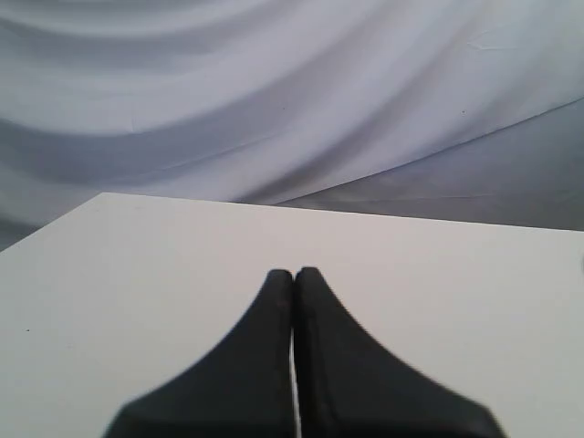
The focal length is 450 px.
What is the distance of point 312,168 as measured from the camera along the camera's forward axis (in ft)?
3.957

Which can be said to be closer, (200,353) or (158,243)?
(200,353)

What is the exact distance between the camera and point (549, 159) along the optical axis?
118.3 centimetres

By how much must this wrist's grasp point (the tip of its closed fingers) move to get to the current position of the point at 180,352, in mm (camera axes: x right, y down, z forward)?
(-108, 117, 317)

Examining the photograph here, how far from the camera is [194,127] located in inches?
43.78

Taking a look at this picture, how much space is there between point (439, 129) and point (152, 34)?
0.731 metres

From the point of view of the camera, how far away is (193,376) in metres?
0.067

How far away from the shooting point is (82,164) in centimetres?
111.1

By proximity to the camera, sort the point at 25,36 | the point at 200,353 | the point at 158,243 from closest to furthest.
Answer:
1. the point at 200,353
2. the point at 158,243
3. the point at 25,36

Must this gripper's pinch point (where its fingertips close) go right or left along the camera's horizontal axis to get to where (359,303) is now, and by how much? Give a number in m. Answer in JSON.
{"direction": "right", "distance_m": 0.077}

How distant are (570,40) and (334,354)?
1249 mm

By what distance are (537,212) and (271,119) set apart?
30.10 inches

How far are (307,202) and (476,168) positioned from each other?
1.519 feet

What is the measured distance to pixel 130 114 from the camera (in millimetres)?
1074

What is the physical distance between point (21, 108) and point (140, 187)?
0.315m

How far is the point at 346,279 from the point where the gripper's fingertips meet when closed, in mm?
443

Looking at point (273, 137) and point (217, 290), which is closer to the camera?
point (217, 290)

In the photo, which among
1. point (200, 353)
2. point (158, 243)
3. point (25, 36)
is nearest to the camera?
point (200, 353)

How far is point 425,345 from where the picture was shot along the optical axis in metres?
0.440

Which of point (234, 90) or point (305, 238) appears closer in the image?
point (305, 238)

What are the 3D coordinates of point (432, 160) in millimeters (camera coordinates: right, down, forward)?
(380, -104, 1210)

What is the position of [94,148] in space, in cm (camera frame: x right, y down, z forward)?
(-47.5, -12.3, 109.6)

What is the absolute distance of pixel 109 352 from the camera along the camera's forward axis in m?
0.438

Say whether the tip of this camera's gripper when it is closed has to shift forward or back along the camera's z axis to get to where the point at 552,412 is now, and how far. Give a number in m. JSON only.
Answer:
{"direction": "forward", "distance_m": 0.244}

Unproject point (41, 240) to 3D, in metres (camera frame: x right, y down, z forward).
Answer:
(-0.363, 0.061, 0.662)

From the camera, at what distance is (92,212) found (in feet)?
2.481

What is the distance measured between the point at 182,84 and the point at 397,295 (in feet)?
2.502
